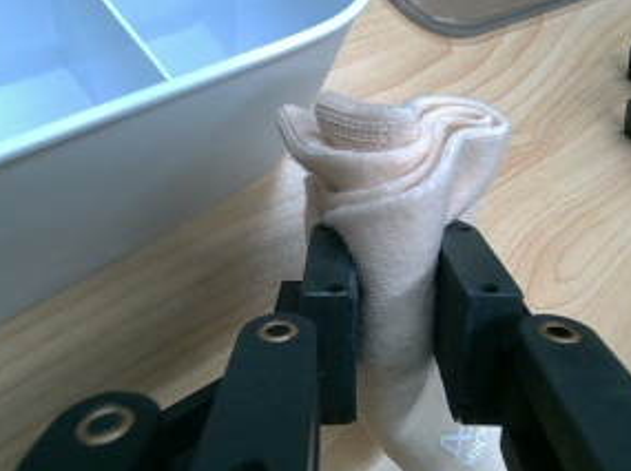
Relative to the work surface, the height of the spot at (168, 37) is 0 inches.
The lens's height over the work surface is 6 inches.
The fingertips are 2 inches off the work surface.
